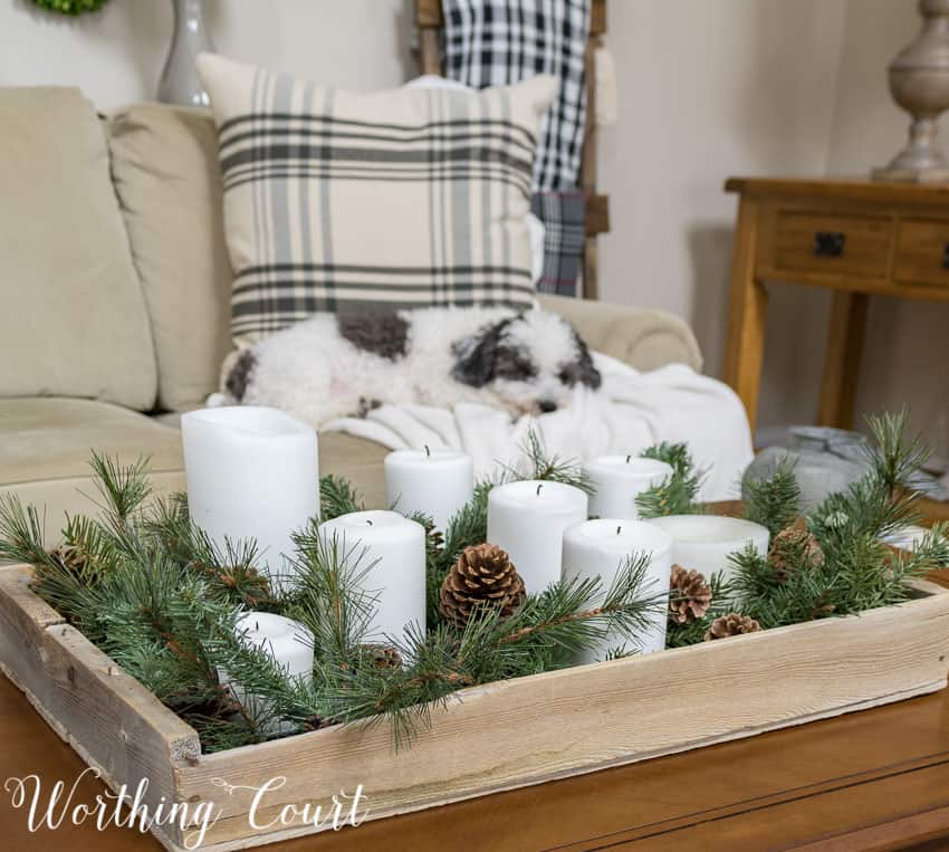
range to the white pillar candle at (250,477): 1.36 m.
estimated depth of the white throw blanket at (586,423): 2.22 m.
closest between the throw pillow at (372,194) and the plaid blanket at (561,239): The throw pillow.
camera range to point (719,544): 1.45 m.
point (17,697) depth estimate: 1.40 m.
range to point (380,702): 1.24 m.
